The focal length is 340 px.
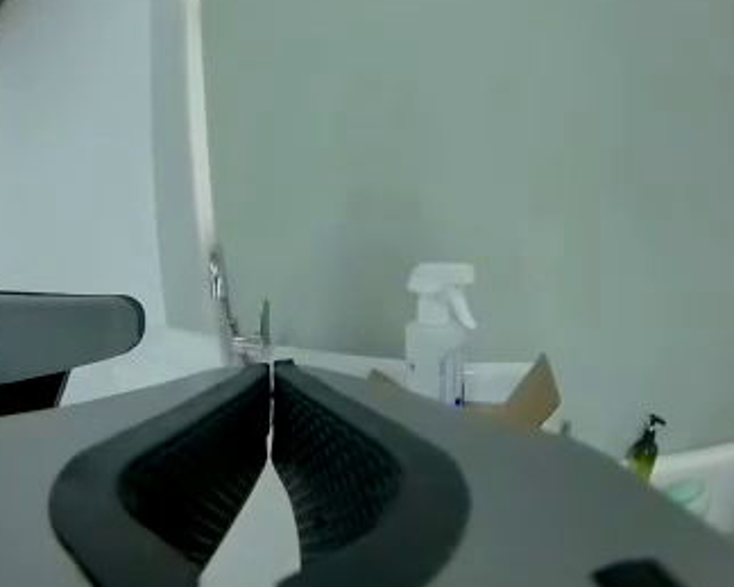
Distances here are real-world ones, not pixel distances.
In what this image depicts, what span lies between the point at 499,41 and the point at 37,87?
164.9cm

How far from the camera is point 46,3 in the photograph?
2.226 ft

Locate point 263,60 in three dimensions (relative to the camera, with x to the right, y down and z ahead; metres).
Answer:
(-0.243, -0.585, 0.702)

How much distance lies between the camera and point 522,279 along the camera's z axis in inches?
27.55

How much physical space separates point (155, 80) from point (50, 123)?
637 millimetres

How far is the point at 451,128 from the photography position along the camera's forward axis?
64.8 centimetres

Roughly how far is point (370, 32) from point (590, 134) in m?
0.505

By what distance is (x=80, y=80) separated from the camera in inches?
27.32

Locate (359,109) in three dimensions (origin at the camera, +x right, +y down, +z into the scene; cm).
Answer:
(-0.3, -39.6, 68.4)

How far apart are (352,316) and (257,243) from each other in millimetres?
303

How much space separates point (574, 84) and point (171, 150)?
3.044 ft

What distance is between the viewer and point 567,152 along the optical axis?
1.989ft

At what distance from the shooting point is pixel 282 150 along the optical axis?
760 millimetres

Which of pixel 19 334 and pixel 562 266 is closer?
pixel 19 334

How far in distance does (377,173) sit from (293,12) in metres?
0.473

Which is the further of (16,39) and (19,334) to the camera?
(16,39)

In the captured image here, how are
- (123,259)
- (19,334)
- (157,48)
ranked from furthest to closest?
(123,259) > (157,48) > (19,334)

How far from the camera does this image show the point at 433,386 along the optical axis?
374 mm

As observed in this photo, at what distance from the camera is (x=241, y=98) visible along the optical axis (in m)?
0.750

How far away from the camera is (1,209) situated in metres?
1.084

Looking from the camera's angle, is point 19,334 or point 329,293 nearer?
point 19,334

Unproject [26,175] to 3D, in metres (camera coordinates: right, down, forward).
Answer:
(-1.403, -0.396, 0.920)

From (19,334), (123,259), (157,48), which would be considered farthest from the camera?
(123,259)
